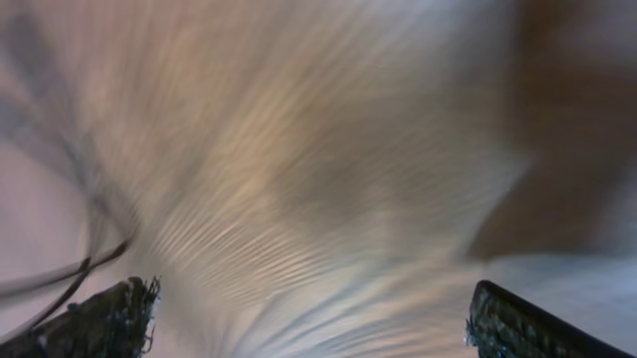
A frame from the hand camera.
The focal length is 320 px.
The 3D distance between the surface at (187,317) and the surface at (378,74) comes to 0.357m.
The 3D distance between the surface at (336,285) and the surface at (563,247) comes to 0.099m.
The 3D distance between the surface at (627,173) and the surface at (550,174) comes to 0.014m.
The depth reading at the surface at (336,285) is 0.161m.
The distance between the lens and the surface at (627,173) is 0.074m.
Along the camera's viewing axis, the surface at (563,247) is 0.090m out.
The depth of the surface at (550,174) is 0.082m.
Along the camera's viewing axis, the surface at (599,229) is 0.083m out.
